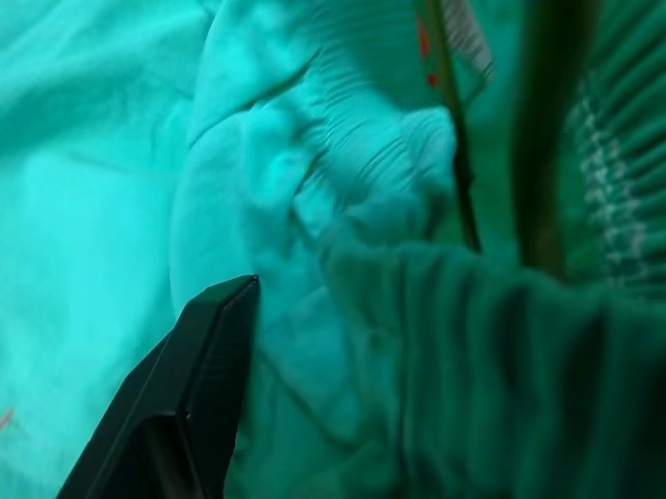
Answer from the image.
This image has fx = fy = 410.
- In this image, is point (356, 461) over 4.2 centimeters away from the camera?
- yes
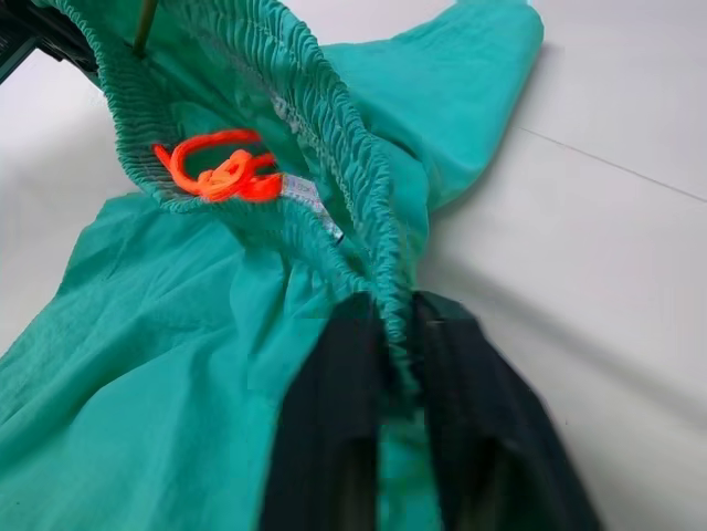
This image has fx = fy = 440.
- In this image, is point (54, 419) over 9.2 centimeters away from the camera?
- yes
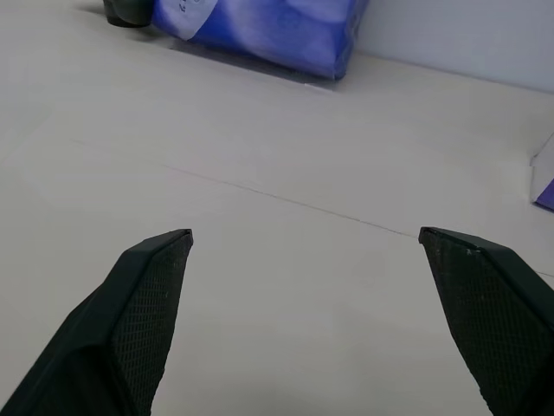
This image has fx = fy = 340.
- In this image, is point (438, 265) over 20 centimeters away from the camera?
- no
